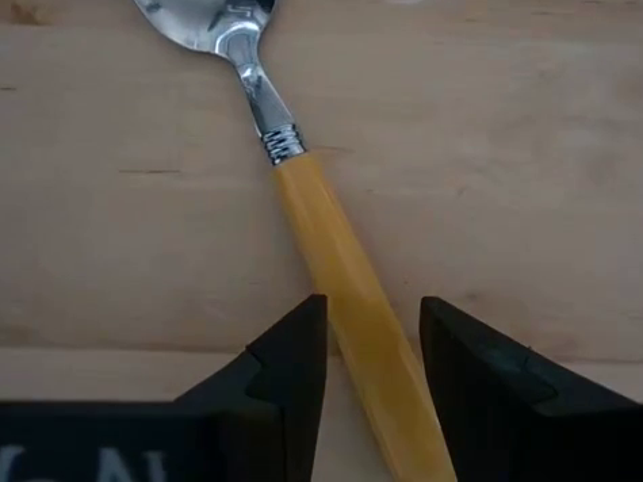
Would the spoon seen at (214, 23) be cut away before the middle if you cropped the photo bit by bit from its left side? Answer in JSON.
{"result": "yes"}

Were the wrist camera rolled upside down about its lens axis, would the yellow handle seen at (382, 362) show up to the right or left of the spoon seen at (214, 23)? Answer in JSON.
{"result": "left"}

